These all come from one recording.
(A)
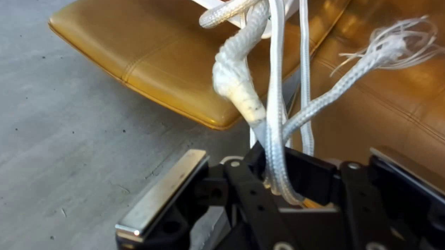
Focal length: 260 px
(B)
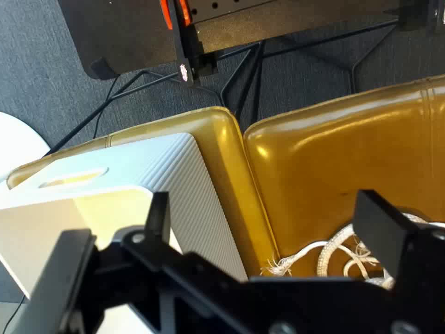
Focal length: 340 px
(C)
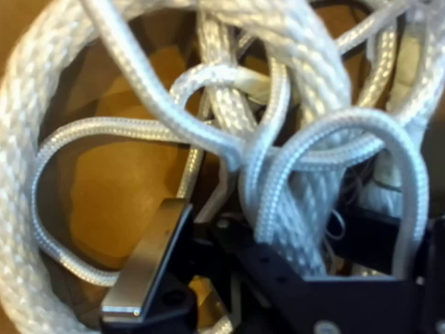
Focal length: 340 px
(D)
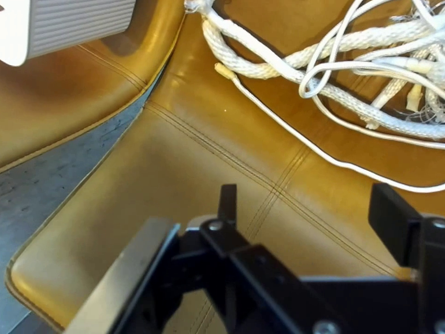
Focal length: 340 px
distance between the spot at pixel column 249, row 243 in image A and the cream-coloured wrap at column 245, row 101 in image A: 86 millimetres.
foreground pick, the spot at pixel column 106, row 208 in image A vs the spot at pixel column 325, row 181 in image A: The spot at pixel column 325, row 181 in image A.
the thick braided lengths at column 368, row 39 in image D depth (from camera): 348 millimetres.
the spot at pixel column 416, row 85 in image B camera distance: 434 millimetres.
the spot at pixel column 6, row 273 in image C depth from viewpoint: 136 millimetres.
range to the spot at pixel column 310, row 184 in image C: 125 millimetres.
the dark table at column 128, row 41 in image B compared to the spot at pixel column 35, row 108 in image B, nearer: The dark table at column 128, row 41 in image B.
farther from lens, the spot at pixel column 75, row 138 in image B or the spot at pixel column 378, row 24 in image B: The spot at pixel column 75, row 138 in image B.
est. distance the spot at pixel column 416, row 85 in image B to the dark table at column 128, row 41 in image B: 391 millimetres.
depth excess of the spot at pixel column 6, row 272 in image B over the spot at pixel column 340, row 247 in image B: 1505 millimetres.
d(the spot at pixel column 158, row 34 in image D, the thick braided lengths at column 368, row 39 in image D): 249 millimetres.
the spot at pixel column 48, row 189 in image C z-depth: 154 millimetres.
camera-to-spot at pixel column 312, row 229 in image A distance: 88 millimetres.
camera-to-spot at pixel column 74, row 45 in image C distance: 128 millimetres.
